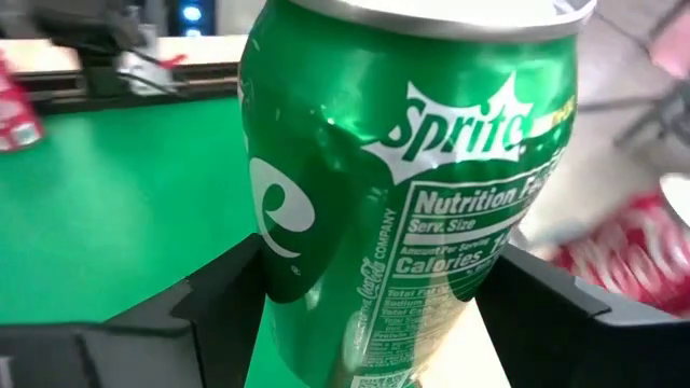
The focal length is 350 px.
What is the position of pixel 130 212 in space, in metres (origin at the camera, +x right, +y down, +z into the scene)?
(-0.248, 0.025, 0.408)

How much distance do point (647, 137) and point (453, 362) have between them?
3.232 m

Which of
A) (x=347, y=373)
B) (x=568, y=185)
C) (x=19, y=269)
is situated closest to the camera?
(x=347, y=373)

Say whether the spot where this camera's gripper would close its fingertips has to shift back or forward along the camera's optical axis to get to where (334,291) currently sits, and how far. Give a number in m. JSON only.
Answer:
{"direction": "back", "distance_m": 0.034}

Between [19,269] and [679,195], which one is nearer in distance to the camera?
[679,195]

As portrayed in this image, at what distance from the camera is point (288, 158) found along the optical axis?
6.4cm

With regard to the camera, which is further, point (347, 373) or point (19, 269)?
point (19, 269)

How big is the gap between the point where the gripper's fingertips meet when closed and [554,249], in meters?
0.243

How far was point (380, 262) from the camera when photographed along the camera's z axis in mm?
67

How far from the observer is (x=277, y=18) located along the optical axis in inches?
2.33

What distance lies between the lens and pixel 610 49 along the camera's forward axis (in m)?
3.498

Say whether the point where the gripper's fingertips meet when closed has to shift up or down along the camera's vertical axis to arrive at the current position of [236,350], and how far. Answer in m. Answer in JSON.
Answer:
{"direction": "down", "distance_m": 0.017}

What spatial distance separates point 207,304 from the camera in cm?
6.4

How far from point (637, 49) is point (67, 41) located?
486.7 cm

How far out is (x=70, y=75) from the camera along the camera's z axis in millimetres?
497

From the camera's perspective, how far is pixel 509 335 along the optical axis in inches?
3.33

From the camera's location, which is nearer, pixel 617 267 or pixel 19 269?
pixel 617 267

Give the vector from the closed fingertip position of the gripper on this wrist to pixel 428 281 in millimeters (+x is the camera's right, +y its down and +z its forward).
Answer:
(7, 0, -37)

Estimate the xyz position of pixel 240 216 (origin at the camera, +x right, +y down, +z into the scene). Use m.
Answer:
(-0.128, 0.031, 0.441)

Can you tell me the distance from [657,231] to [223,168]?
0.447 meters

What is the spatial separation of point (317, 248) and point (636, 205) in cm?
24.0

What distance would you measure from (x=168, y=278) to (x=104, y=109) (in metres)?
0.287

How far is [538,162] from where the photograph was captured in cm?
6.0

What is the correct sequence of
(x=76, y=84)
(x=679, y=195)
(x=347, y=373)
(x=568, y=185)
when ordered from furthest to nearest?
(x=568, y=185)
(x=76, y=84)
(x=679, y=195)
(x=347, y=373)

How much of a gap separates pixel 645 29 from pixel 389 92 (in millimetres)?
5077

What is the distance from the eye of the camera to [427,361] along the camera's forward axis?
10.0 cm

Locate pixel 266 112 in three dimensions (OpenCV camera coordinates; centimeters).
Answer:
(-1.4, -1.4, 6.3)
